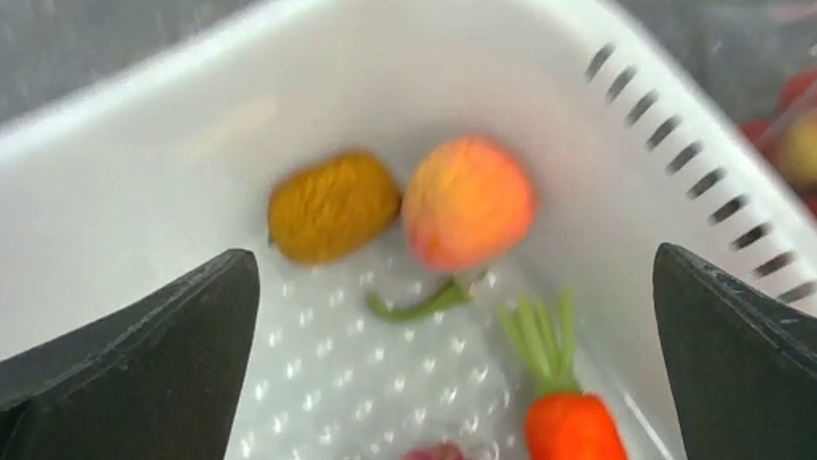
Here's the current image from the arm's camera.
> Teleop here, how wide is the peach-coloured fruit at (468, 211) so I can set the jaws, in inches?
Looks like 2.5 inches.
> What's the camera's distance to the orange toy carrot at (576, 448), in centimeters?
29.2 centimeters.
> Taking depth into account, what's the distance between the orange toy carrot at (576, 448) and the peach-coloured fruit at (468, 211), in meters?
It comes to 0.111 meters.
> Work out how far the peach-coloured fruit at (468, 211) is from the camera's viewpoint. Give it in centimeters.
It's about 31.1 centimeters away.
